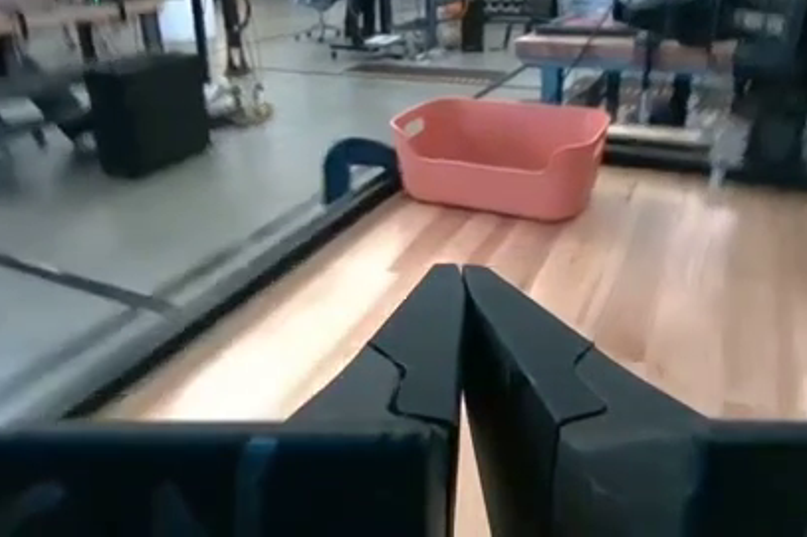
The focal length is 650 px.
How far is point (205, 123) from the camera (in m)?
3.60
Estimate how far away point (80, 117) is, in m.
3.59
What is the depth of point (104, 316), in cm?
206.0
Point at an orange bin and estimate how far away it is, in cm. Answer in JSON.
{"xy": [500, 153], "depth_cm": 72.4}
